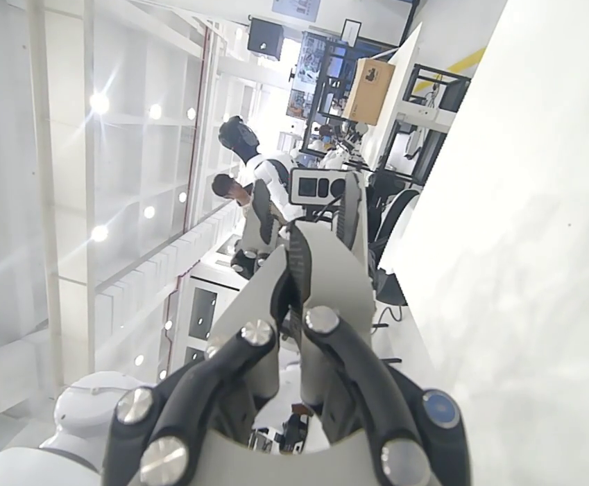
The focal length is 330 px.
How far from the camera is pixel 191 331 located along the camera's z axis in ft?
19.442

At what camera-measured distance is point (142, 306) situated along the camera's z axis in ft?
17.105

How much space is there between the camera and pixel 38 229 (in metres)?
3.805

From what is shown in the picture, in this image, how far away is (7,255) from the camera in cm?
351.1

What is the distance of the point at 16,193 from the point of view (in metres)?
3.427

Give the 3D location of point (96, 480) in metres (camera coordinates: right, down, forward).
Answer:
(-0.237, 0.285, 0.367)

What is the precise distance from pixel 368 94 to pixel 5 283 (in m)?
4.358

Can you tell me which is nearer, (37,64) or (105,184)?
(37,64)

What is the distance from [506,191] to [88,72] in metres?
4.164

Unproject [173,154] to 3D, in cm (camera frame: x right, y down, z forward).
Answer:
(-195.7, -146.7, 519.1)

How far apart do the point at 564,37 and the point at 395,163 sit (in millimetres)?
2848

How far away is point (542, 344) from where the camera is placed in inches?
8.76

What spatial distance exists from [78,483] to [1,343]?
477.2cm

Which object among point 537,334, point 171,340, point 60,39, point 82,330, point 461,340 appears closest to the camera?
point 537,334

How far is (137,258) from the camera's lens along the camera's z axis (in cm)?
519.7

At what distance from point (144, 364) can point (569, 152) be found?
255.78 inches

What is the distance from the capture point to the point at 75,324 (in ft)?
13.354

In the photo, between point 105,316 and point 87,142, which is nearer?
point 87,142

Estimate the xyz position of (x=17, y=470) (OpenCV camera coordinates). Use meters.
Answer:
(-0.310, 0.256, 0.343)

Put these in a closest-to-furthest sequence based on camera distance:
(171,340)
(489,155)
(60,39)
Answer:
(489,155) → (60,39) → (171,340)

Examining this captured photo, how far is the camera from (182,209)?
5952mm

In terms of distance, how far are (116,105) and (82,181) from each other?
1.221 m

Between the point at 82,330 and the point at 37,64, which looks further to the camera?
the point at 82,330
